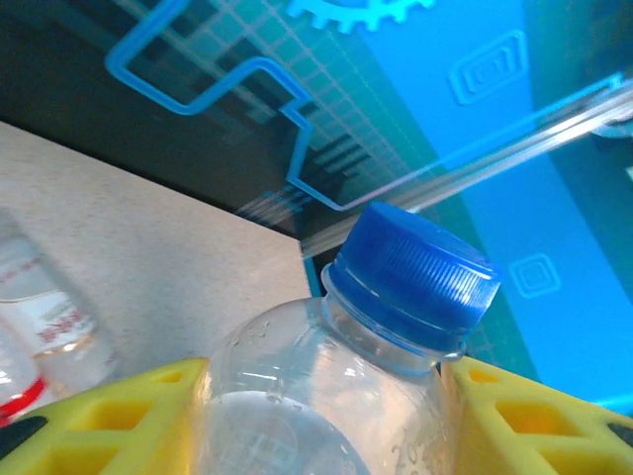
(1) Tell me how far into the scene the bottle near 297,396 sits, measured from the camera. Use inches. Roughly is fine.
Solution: 3 inches
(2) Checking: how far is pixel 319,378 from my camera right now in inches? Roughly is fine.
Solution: 3 inches
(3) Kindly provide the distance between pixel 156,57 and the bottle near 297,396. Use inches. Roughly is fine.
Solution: 19 inches
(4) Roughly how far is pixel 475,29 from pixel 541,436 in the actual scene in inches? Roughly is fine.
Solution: 23 inches
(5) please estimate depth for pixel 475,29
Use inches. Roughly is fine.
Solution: 21 inches
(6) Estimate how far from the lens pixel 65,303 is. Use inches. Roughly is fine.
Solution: 15 inches
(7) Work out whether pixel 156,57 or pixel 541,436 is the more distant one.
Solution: pixel 156,57
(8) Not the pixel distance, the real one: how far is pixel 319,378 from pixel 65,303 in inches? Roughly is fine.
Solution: 16 inches
